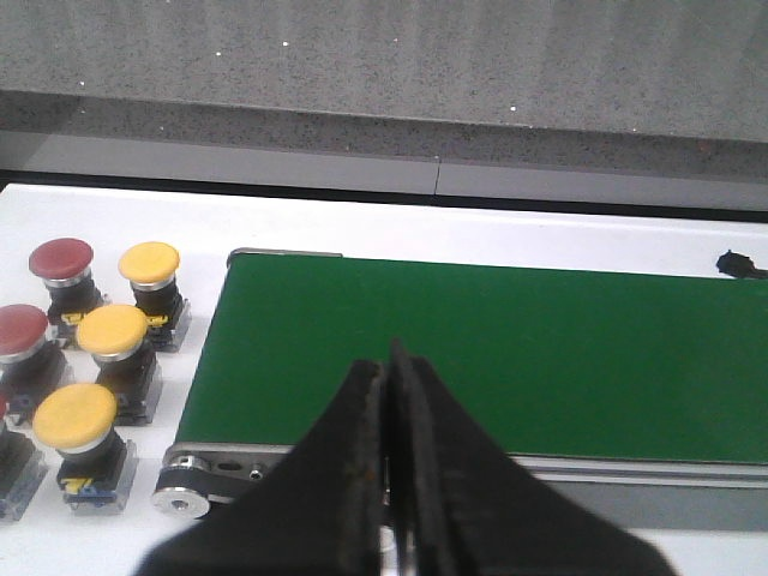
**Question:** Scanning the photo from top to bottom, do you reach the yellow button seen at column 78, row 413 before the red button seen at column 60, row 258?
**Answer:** No

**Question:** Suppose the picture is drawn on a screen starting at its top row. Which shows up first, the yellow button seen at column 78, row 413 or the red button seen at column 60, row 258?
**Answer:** The red button

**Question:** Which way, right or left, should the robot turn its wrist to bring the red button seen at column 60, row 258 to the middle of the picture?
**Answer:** Left

